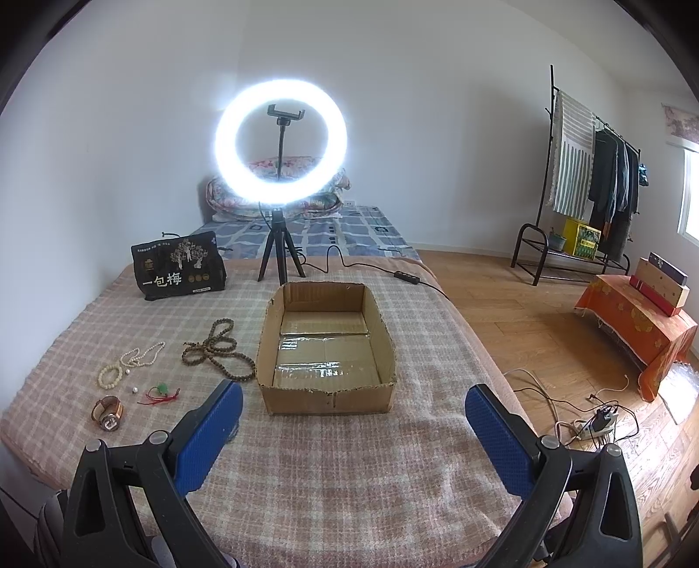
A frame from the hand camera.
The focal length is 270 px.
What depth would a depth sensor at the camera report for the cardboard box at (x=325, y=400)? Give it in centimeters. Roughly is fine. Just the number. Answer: 30
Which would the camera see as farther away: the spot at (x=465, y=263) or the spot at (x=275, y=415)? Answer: spot at (x=465, y=263)
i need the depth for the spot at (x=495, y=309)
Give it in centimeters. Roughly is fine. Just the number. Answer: 126
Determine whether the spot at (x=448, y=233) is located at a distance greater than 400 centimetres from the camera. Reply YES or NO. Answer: NO
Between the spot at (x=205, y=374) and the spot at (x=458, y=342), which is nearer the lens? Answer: spot at (x=205, y=374)
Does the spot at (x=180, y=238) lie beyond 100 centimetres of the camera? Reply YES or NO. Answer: NO
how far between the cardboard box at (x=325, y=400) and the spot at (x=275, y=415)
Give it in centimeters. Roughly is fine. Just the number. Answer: 8
